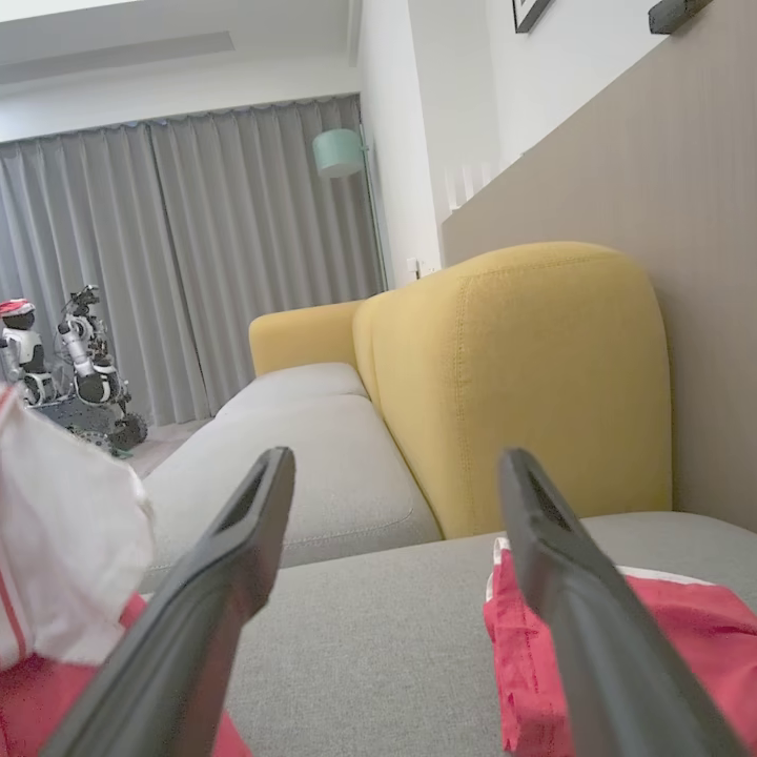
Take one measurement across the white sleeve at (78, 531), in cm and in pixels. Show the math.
Physical size ≈ 8.2 cm
Edge pixels: (3, 544), (150, 519)
Apparent size = √((150 - 3)² + (544 - 519)²) = 149 px
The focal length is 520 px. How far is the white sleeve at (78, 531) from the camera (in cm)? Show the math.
Distance from the camera = focal length × physical size / apparent size = 520 × 8.2 / 149 = 28.6 cm
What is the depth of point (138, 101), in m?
3.339
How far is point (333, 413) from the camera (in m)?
1.378
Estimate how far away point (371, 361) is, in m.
1.796
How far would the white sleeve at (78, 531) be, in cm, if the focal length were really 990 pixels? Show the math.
Distance from the camera = focal length × physical size / apparent size = 990 × 8.2 / 149 = 54.5 cm
